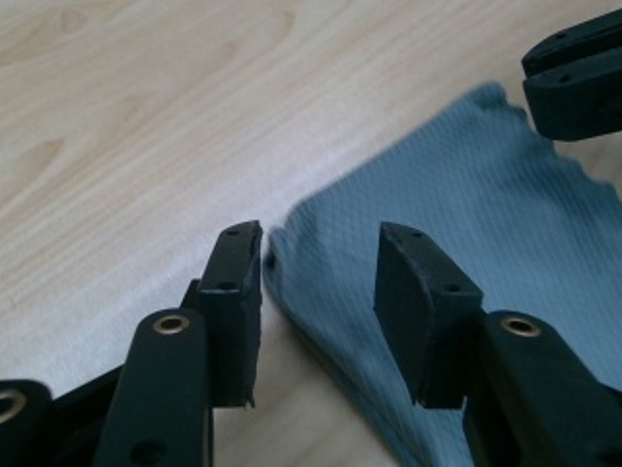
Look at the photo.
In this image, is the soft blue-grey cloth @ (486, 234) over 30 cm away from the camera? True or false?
False.

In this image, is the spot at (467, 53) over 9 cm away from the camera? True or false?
True.

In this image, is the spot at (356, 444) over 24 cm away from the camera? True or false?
False.

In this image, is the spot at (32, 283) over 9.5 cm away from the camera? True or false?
True.

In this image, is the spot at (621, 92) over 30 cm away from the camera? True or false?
False.

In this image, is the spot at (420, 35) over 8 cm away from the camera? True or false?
True.

